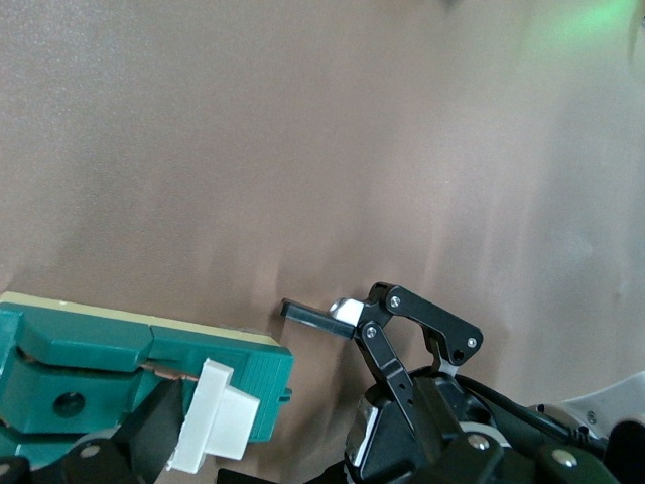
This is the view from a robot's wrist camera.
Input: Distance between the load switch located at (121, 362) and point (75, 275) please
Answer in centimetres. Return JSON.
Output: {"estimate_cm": 5.1}
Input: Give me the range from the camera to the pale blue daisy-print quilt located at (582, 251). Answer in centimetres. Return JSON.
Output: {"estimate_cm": null}
